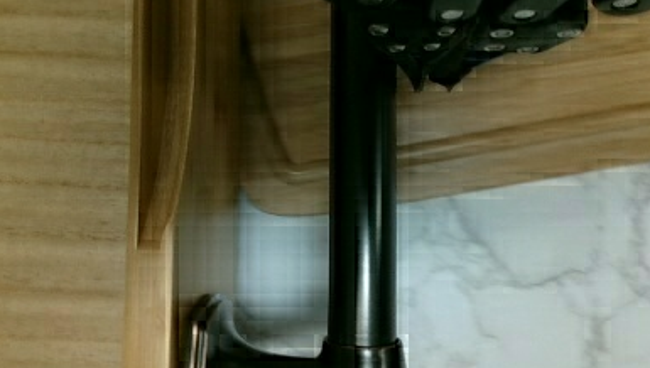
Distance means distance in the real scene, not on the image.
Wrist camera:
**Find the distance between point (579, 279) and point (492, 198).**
5.4 centimeters

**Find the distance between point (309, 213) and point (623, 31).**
16.4 centimeters

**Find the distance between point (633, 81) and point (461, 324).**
13.5 centimeters

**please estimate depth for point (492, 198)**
24.3 centimeters

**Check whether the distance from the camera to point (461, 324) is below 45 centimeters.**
Yes

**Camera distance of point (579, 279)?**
24.0 centimeters

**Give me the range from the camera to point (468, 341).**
24.0 centimeters

